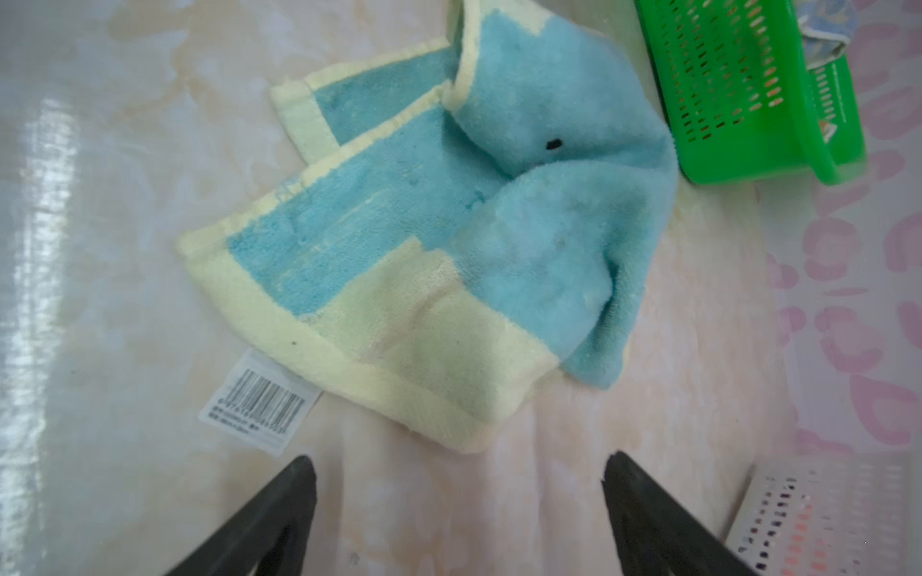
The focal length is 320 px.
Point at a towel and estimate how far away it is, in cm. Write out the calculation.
Pixel: (437, 269)
Edge pixels: (343, 396), (577, 26)
Size in the image = √((577 − 343)² + (396 − 26)²) = 438 px
Actual size ≈ 17.2 cm
Depth = focal length × actual size ÷ size in the image = 320 × 17.2 ÷ 438 = 12.6 cm
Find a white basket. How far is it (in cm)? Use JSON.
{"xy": [824, 514], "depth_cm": 23.5}
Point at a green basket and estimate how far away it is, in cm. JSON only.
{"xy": [747, 104], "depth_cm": 25.6}
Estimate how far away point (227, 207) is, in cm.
11.9
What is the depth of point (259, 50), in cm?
13.3
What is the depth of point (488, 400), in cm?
13.9
